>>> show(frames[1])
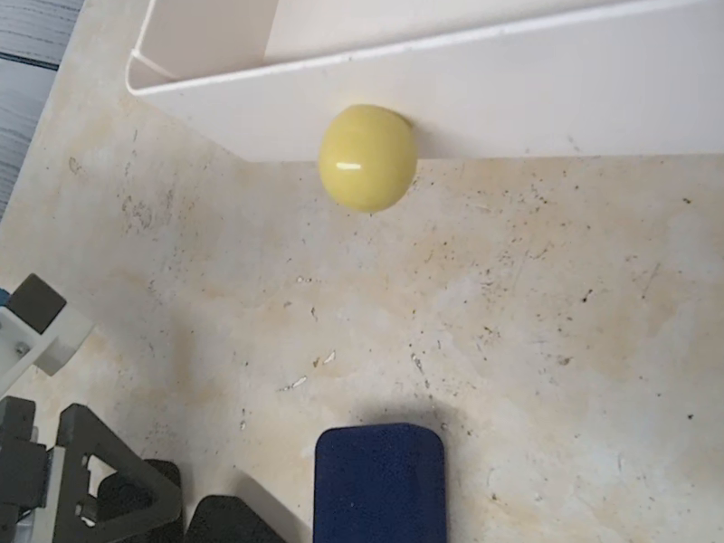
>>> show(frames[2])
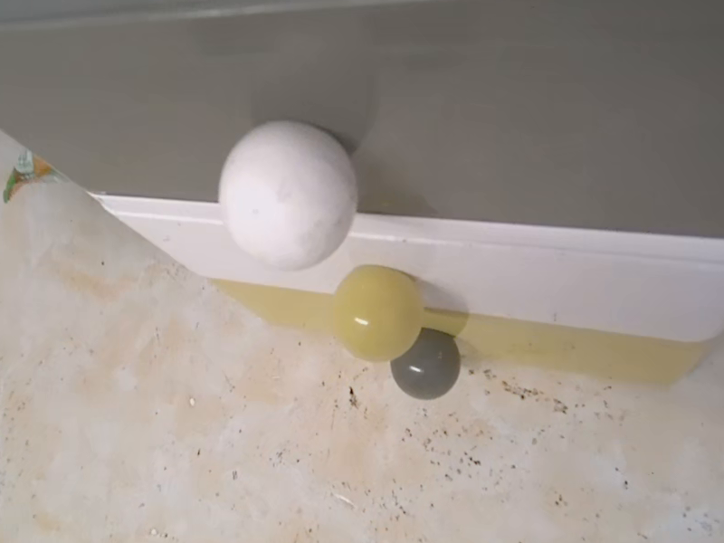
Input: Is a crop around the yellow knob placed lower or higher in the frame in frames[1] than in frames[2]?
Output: Higher
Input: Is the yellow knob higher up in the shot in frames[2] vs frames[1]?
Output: No
